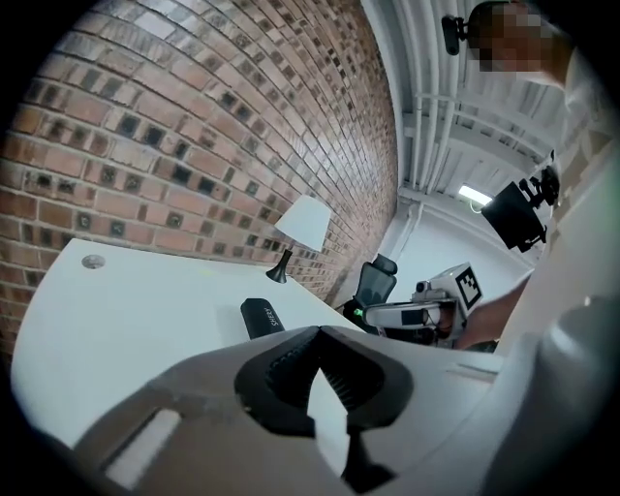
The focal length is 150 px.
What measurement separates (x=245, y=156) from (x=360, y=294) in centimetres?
154.3

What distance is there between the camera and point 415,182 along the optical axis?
6.496 feet

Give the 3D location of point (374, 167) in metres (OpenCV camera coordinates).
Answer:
(0.529, -0.750, 1.130)

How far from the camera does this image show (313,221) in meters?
0.531

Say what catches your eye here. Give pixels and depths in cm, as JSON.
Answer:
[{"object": "dark oblong case", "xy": [263, 317], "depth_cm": 26.1}]

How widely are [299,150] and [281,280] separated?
55.0 centimetres

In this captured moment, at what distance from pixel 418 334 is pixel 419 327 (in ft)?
0.140

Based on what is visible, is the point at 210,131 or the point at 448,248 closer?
the point at 210,131

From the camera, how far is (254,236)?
1.850 ft

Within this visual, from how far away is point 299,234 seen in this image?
0.510 metres

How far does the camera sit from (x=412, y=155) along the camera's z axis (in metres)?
1.871

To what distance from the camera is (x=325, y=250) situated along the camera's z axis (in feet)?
3.603

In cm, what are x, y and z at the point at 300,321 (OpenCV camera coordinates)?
(-4.1, 20.9, 41.4)

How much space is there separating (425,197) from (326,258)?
89.44 inches

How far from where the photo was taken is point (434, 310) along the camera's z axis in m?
0.151

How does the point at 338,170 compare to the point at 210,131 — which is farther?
the point at 338,170

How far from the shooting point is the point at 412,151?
5.888 feet

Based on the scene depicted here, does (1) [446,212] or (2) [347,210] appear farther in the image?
(1) [446,212]
